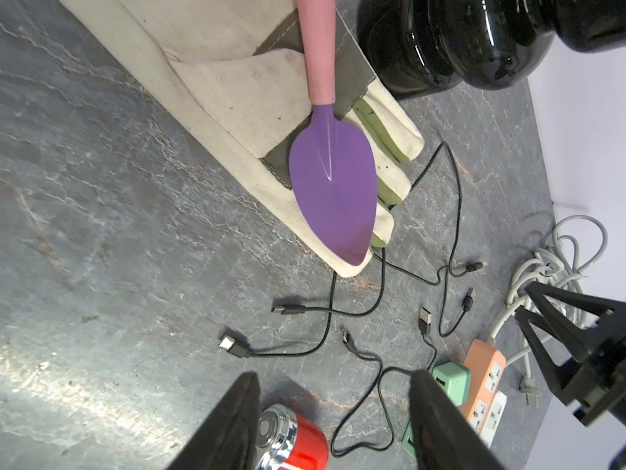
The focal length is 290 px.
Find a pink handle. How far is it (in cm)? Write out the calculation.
Position in the image: (314, 12)
Edge pixels: (302, 35), (334, 34)
Size in the image = √((334 − 302)² + (35 − 34)²) = 32 px
Actual size ≈ 2.1 cm
Depth = focal length × actual size ÷ size in the image = 290 × 2.1 ÷ 32 = 19.0 cm
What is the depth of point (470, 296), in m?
0.378
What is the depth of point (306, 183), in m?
0.204
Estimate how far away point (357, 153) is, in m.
0.224
